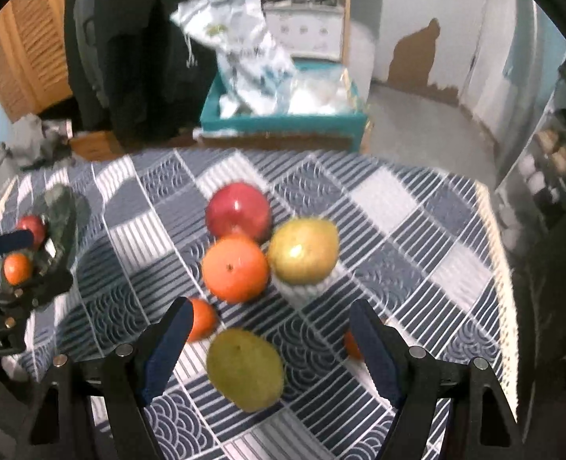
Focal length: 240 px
Prompt: Would you say pixel [162, 400] or pixel [157, 103] is farther from the camera?
Response: Pixel [157, 103].

Prompt: How far away from the viewer does pixel [212, 367] sit? No need to be exact.
Response: Approximately 0.16 m.

Prompt: Pixel [335, 80] nearer to the lens than pixel [280, 167]? Reply YES or NO.
Response: NO

Prompt: Given pixel [407, 379] and pixel [274, 162], return the one closer to the camera.
Response: Pixel [407, 379].

